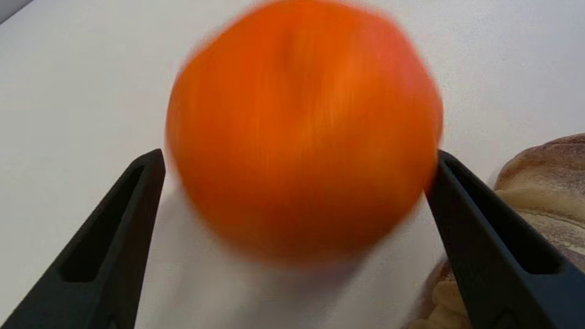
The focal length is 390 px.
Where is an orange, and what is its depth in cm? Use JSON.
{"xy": [302, 131], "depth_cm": 7.7}
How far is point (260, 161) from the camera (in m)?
0.078
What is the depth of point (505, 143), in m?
0.155
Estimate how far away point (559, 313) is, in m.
0.064
